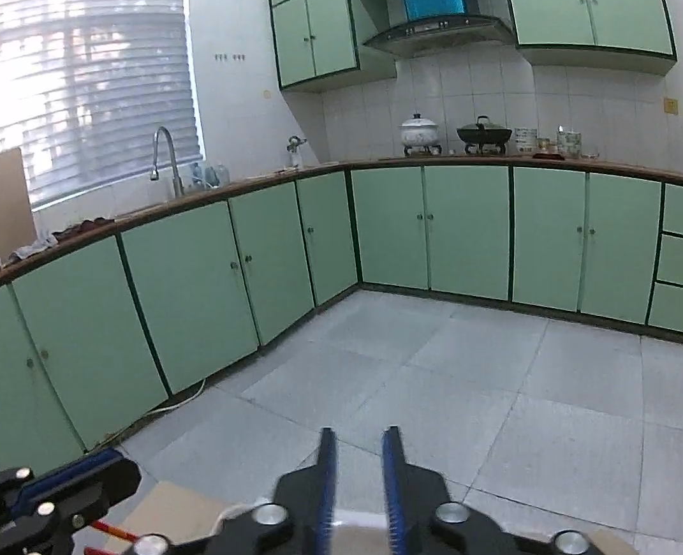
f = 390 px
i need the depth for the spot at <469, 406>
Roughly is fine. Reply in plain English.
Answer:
It's 4 feet away.
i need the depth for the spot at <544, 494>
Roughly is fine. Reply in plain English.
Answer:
It's 3 feet away.
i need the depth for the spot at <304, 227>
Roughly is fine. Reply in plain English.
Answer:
It's 7 feet away.
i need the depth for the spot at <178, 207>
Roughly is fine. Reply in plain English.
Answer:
It's 5 feet away.
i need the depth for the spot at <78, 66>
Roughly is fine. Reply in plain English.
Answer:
It's 5 feet away.
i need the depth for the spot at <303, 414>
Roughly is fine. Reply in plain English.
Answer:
It's 4 feet away.
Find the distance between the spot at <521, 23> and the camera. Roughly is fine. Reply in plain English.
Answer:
About 5 feet from the camera.
